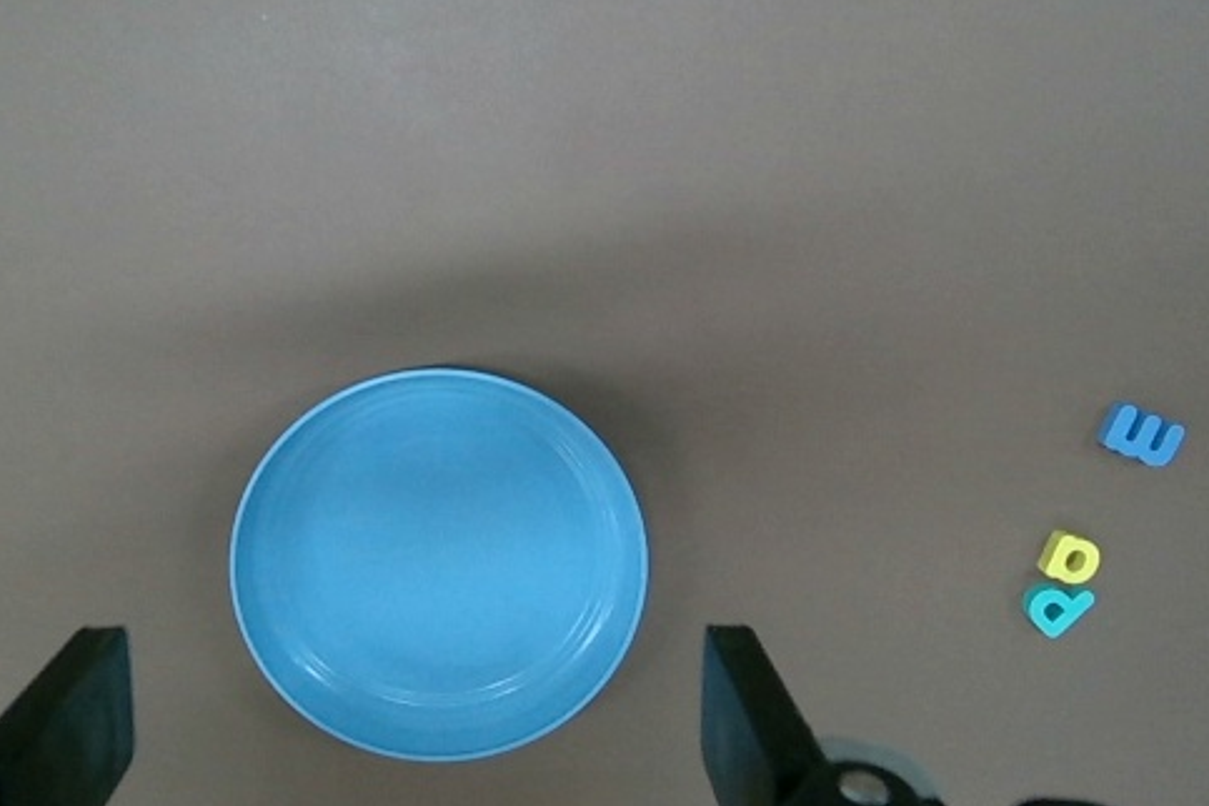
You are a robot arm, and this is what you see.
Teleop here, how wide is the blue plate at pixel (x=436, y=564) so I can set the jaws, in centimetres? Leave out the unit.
19.6
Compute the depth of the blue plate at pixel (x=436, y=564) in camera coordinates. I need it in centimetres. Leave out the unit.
47.8
